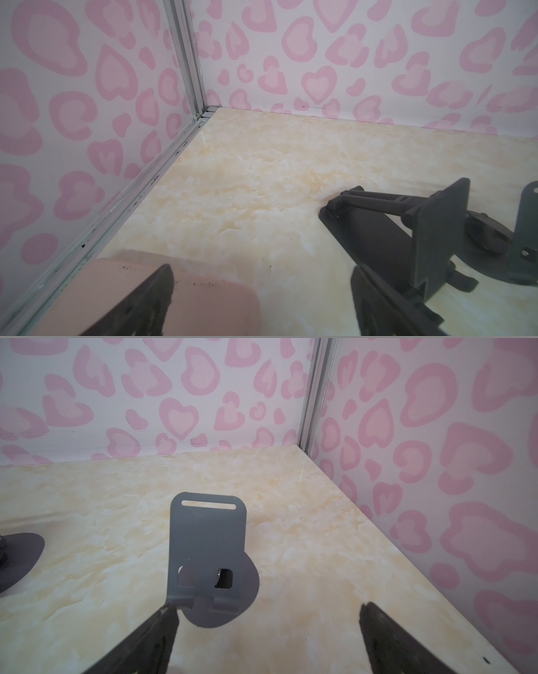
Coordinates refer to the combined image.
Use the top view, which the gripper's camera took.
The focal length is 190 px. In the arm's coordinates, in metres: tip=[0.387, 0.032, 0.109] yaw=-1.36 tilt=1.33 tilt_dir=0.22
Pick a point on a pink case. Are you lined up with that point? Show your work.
Pink case: at (189, 305)
Where the gripper would land, going straight down: (260, 319)
Gap right in the image ≈ -0.055 m
Gap up in the image ≈ 0.009 m
Image right, in the arm's axes = (cos(yaw), sin(yaw)) = (cos(-1.36), sin(-1.36)) = (0.209, -0.978)
Image up, in the arm's axes = (-sin(yaw), cos(yaw)) = (0.978, 0.209)
Move = gap right * image right + gap up * image up = -0.055 * (0.209, -0.978) + 0.009 * (0.978, 0.209) = (-0.003, 0.056) m
Goal = tip + move = (0.387, 0.032) + (-0.003, 0.056) = (0.384, 0.088) m
Length of the move = sqrt((-0.003)^2 + 0.056^2) = 0.056 m
Lined up (within 0.02 m)? 0.056 >= 0.02, so no
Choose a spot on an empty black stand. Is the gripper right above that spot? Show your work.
Empty black stand: at (439, 232)
Where the gripper would land, going straight down: (260, 319)
Gap right in the image ≈ 0.135 m
Gap up in the image ≈ 0.039 m
Image right, in the arm's axes = (cos(yaw), sin(yaw)) = (cos(-1.36), sin(-1.36)) = (0.209, -0.978)
Image up, in the arm's axes = (-sin(yaw), cos(yaw)) = (0.978, 0.209)
Move = gap right * image right + gap up * image up = 0.135 * (0.209, -0.978) + 0.039 * (0.978, 0.209) = (0.066, -0.124) m
Goal = tip + move = (0.387, 0.032) + (0.066, -0.124) = (0.453, -0.092) m
Length of the move = sqrt(0.066^2 + (-0.124)^2) = 0.140 m
Lined up (within 0.02 m)? 0.140 >= 0.02, so no
